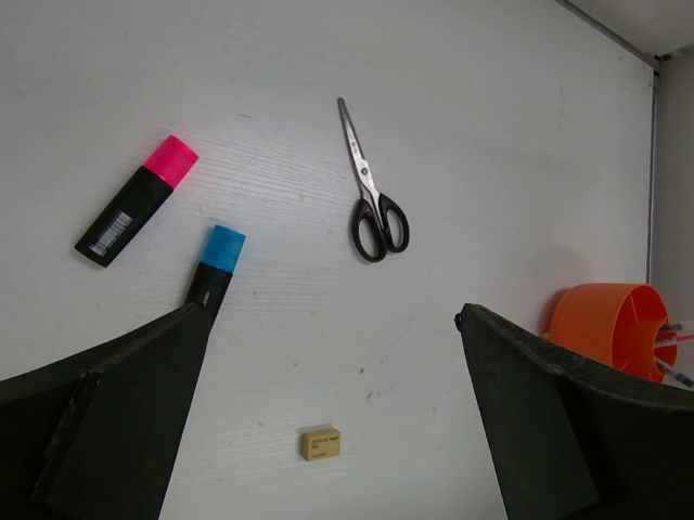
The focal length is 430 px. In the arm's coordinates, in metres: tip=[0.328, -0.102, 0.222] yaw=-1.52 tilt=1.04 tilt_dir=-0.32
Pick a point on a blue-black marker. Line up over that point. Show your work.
Blue-black marker: pixel (213, 275)
Where the gripper would land: (201, 297)
Error right in the picture ≈ 0.005 m
Error up in the picture ≈ 0.017 m
Picture right, in the arm's axes = (cos(yaw), sin(yaw)) = (cos(-1.52), sin(-1.52)) = (0.051, -0.999)
Picture up, in the arm's axes = (-sin(yaw), cos(yaw)) = (0.999, 0.051)
Move = error right × picture right + error up × picture up = 0.005 × (0.051, -0.999) + 0.017 × (0.999, 0.051) = (0.017, -0.004) m
Target = tip + move = (0.328, -0.102) + (0.017, -0.004) = (0.345, -0.106) m
Distance to move = √(0.017² + (-0.004)²) = 0.017 m
Already lined up (within 0.02 m)? 0.017 < 0.02, so yes
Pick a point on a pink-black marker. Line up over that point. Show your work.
Pink-black marker: pixel (155, 179)
Where the gripper would land: (201, 297)
Error right in the picture ≈ -0.037 m
Error up in the picture ≈ 0.085 m
Picture right, in the arm's axes = (cos(yaw), sin(yaw)) = (cos(-1.52), sin(-1.52)) = (0.051, -0.999)
Picture up, in the arm's axes = (-sin(yaw), cos(yaw)) = (0.999, 0.051)
Move = error right × picture right + error up × picture up = -0.037 × (0.051, -0.999) + 0.085 × (0.999, 0.051) = (0.083, 0.041) m
Target = tip + move = (0.328, -0.102) + (0.083, 0.041) = (0.411, -0.061) m
Distance to move = √(0.083² + 0.041²) = 0.093 m
Already lined up (within 0.02 m)? 0.093 ≥ 0.02, so no
